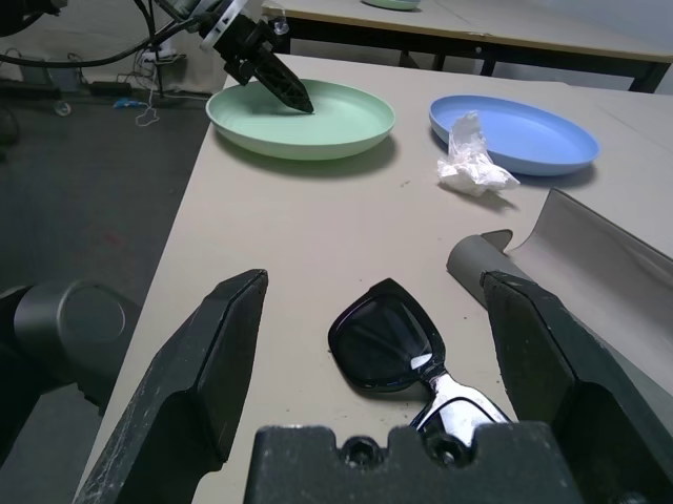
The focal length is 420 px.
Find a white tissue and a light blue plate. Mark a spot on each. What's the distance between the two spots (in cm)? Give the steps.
White tissue: pixel (468, 170), depth ≈ 35.8 cm
Light blue plate: pixel (531, 141), depth ≈ 47.8 cm
Offset in the image plane ≈ 12.8 cm
Depth offset = 47.8 − 35.8 = 12.0 cm
Straight-line distance = √(offset in the image plane² + depth offset²) = √(12.8² + 12.0²) = 17.5 cm
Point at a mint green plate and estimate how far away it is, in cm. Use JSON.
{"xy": [351, 120], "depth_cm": 46.9}
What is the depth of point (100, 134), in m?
1.927
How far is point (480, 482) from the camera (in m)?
0.056
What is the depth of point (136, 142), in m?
1.913
